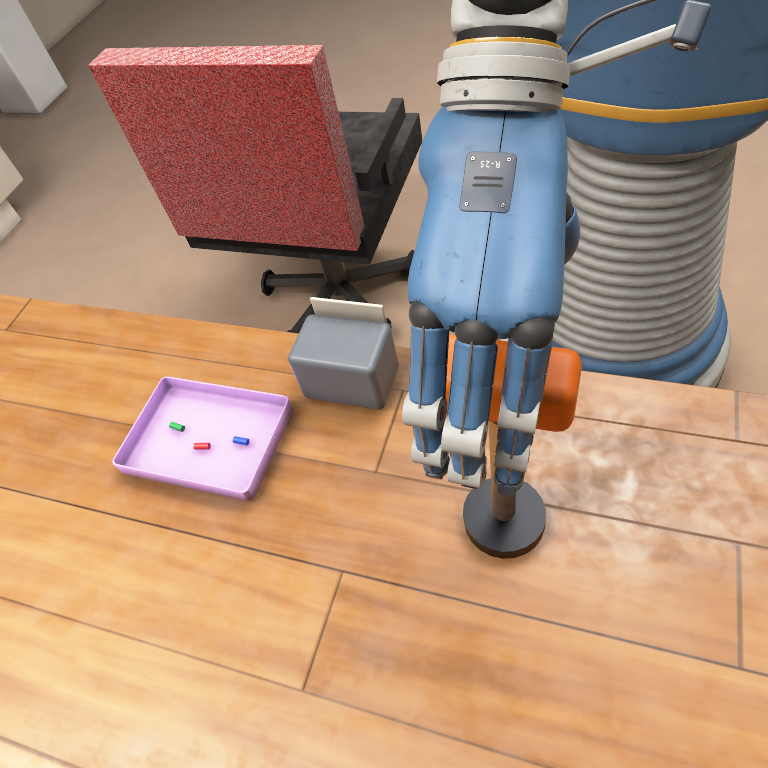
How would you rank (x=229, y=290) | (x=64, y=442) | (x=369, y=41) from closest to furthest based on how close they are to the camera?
(x=64, y=442)
(x=229, y=290)
(x=369, y=41)

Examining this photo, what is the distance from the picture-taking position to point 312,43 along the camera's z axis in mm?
3274

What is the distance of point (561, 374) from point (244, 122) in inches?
40.81

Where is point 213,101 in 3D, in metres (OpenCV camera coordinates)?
(-0.344, -0.570, 1.283)

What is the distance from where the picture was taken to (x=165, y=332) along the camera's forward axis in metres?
1.088

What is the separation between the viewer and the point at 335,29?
3327 mm

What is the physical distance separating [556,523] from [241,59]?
3.341 ft

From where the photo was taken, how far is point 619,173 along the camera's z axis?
1190mm

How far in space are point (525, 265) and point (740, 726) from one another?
1.753 feet

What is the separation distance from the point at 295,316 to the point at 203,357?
1098 mm

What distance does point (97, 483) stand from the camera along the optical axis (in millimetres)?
923

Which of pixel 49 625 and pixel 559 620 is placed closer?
pixel 559 620

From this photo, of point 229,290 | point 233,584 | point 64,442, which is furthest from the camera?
point 229,290

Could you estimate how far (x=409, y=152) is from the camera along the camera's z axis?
1.754m

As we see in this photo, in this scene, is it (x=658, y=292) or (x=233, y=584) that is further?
(x=658, y=292)

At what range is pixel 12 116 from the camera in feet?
10.878

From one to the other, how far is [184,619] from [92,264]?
204.2cm

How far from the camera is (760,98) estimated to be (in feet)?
3.360

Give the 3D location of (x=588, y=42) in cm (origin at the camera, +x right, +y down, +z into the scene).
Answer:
(33.3, -55.5, 103.5)

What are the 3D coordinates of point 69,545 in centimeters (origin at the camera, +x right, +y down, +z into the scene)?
(-43.0, 22.1, 86.9)

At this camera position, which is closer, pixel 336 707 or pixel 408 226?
pixel 336 707

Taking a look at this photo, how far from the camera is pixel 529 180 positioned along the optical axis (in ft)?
1.372

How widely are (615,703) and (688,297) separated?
3.215 feet
